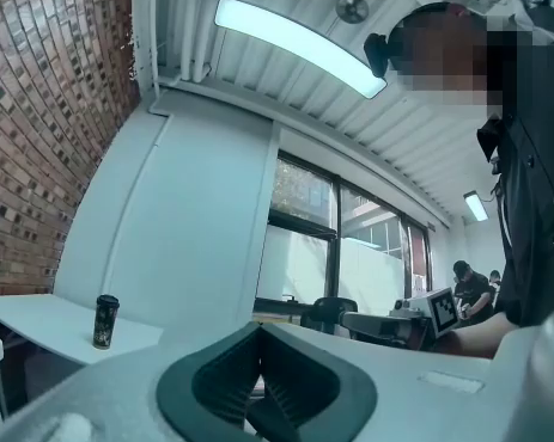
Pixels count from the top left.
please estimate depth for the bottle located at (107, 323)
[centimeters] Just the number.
41
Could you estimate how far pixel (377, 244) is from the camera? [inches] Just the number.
96
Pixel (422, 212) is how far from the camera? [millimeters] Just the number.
2815
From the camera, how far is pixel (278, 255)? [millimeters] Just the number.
1730
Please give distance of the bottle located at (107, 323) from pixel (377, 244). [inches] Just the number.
113
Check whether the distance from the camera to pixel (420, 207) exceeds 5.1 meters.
nope
